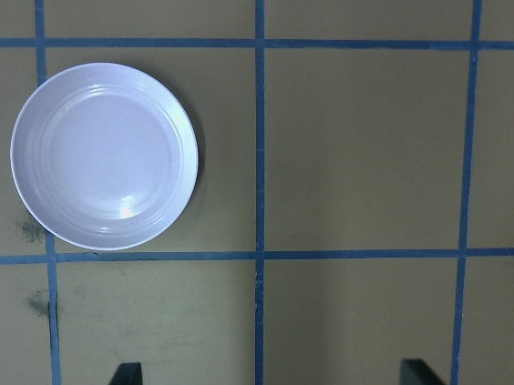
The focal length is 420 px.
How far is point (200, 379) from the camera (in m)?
0.504
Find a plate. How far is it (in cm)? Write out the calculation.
Pixel: (103, 150)
Opposite edges: (10, 156), (197, 156)
Size in the image = 197 - 10 = 187 px
True size: about 19.8 cm
Distance = focal length * true size / size in the image = 420 * 19.8 / 187 = 44.5 cm
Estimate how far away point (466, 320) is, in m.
0.507
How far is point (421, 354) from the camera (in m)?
0.509
